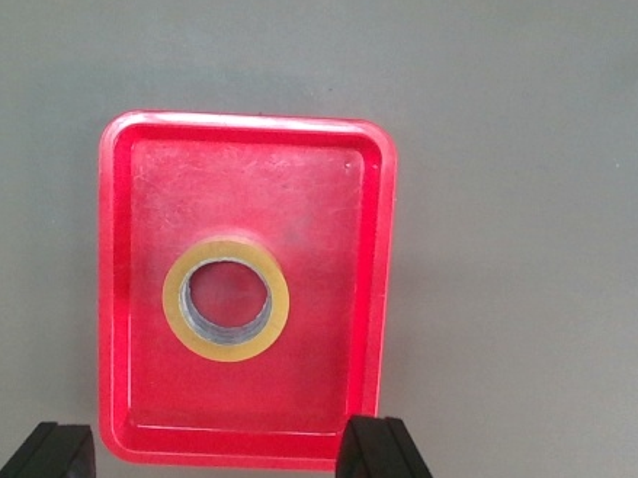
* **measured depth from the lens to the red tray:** 539 mm
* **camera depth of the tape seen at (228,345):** 510 mm
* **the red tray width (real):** 267 mm
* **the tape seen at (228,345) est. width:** 113 mm
